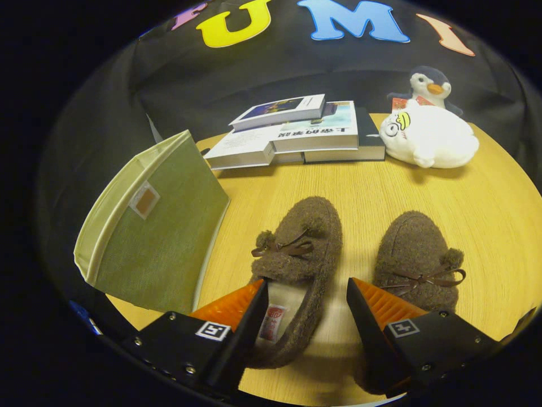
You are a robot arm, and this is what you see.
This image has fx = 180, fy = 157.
Which sits in front relative to the camera, the spot at 446,247 or the spot at 232,341?
the spot at 232,341

How far from the camera would you say the spot at 165,174 is? Give it in cm. Roughly is fine.
22 cm

how far away is the green fabric storage box @ 159,226 from the camera in this shot
Give it in cm. Roughly is fine.
21 cm

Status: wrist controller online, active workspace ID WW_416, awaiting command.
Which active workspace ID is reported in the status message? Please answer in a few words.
Workspace ID WW_416

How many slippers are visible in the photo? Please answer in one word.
Two

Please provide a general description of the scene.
A gripper with black and orange fingers is positioned over a pair of brown slippers on a light wooden surface. A green fabric box stands on the left, while several books and plush toys, including a penguin, are arranged towards the back. Behind them is a dark backdrop with large, colourful letters along the top.

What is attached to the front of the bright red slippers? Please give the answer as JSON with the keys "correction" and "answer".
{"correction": "The slippers are brown, not bright red.", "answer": "Each slipper has a bow and fuzzy pom-poms attached to its front."}

